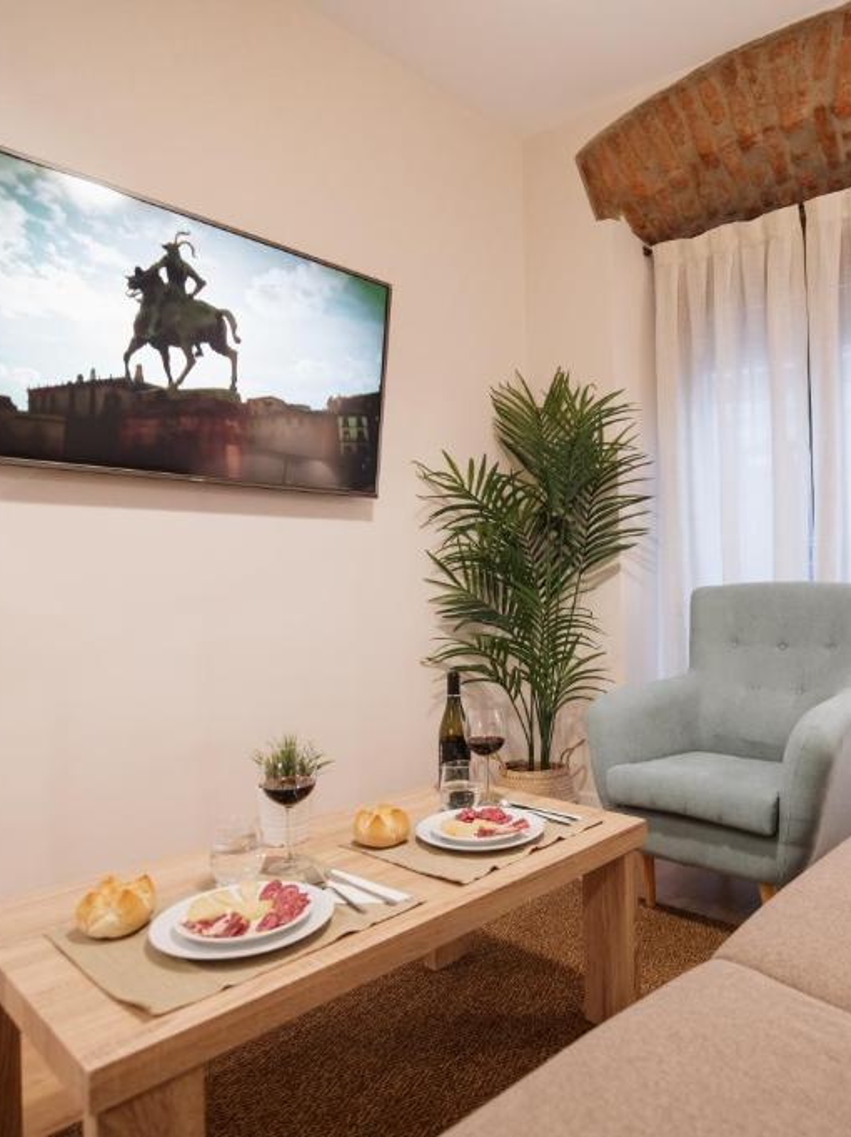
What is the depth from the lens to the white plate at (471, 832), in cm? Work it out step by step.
Edge pixels: (414, 834), (545, 824)
Real size parallel to the image plane ≈ 25.3 cm
Apparent size = sqrt((545 - 414)^2 + (834 - 824)^2) = 131 px
Focal length ≈ 760 px
Distance = focal length * real size / apparent size = 760 * 25.3 / 131 = 146.8 cm
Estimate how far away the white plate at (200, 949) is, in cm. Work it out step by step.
Edge pixels: (146, 933), (333, 917)
Real size parallel to the image plane ≈ 26.5 cm
Apparent size = sqrt((333 - 146)^2 + (933 - 917)^2) = 188 px
Distance = focal length * real size / apparent size = 760 * 26.5 / 188 = 107.1 cm
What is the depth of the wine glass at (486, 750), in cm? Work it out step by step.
Edge pixels: (477, 705), (493, 802)
Real size parallel to the image plane ≈ 22.1 cm
Apparent size = sqrt((493 - 477)^2 + (802 - 705)^2) = 98 px
Distance = focal length * real size / apparent size = 760 * 22.1 / 98 = 171.4 cm
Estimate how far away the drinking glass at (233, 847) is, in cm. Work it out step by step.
Edge pixels: (236, 816), (236, 883)
Real size parallel to the image plane ≈ 11.2 cm
Apparent size = 883 - 816 = 67 px
Distance = focal length * real size / apparent size = 760 * 11.2 / 67 = 127.0 cm
